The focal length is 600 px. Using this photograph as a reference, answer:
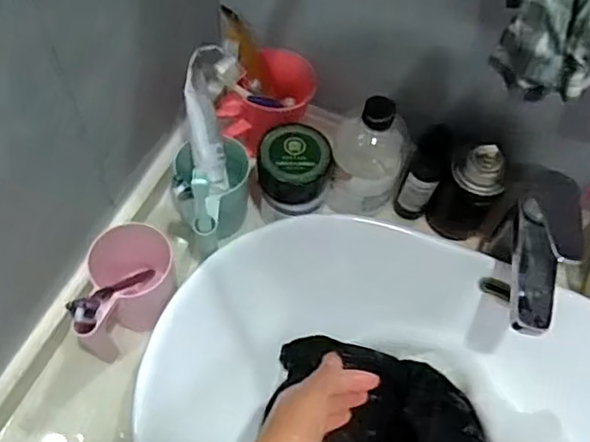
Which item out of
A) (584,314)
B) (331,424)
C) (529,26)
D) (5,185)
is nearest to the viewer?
(529,26)

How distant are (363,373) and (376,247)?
0.616 ft

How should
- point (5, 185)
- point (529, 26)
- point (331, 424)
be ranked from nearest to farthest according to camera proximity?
point (529, 26), point (5, 185), point (331, 424)

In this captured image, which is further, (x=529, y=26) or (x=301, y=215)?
(x=301, y=215)

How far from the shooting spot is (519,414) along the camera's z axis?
2.112 feet

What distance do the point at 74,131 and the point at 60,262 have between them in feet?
0.45

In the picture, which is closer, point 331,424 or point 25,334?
point 331,424

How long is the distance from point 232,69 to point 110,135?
131mm

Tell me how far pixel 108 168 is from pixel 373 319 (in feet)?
1.06

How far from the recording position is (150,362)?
1.773ft

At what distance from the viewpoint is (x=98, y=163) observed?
0.56 metres

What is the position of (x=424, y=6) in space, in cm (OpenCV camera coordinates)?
(12.6, -21.0, 58.4)

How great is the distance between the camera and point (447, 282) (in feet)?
2.14

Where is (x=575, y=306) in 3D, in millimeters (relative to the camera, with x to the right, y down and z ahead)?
(297, 90, 631)

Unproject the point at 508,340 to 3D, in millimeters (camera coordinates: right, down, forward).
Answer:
(232, 130, 651)

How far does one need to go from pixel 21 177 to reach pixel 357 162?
31.0 cm

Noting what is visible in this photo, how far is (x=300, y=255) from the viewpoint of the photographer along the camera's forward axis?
636 millimetres

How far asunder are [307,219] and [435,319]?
182 mm

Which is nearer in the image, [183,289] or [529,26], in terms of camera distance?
[529,26]

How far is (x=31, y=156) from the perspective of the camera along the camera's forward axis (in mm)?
471

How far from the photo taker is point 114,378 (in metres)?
0.58

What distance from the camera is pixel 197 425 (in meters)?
0.57

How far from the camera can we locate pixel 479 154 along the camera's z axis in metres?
0.58
